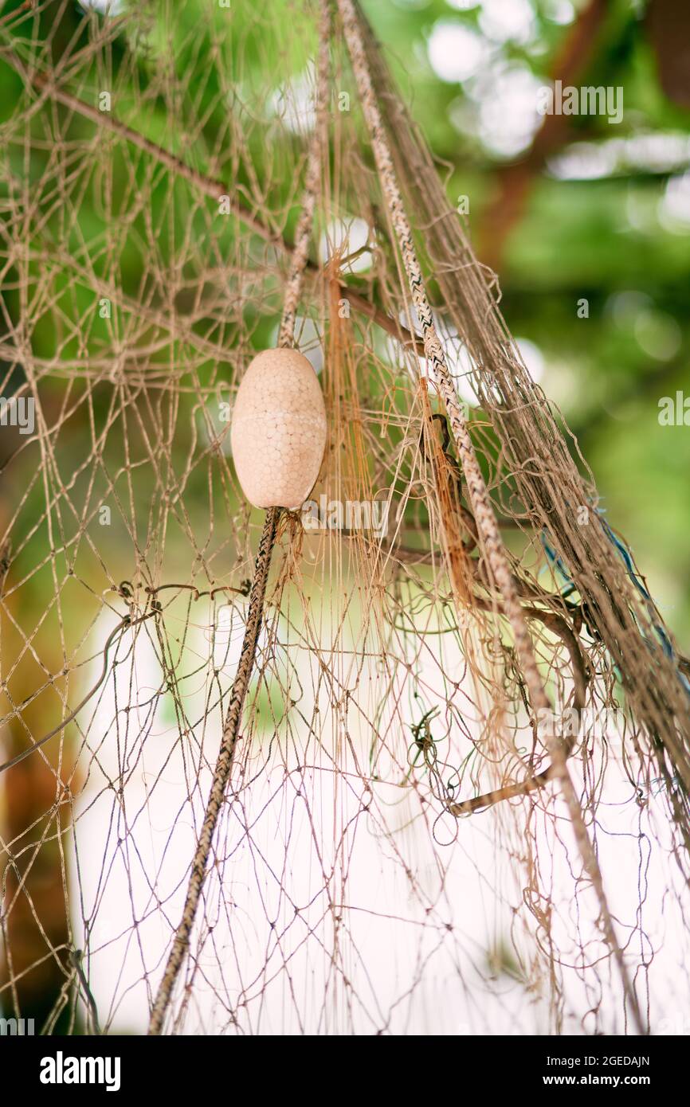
<question>Judging by the image, how wide do you think the oval buoy is, in centimeters?</question>
<answer>5.7 cm.</answer>
<question>How far away from the viewer does the oval buoy sit, in centimeters?</question>
<answer>66.5 cm.</answer>
<question>How long is the oval buoy physically, in centimeters?</question>
<answer>9.5 cm.</answer>
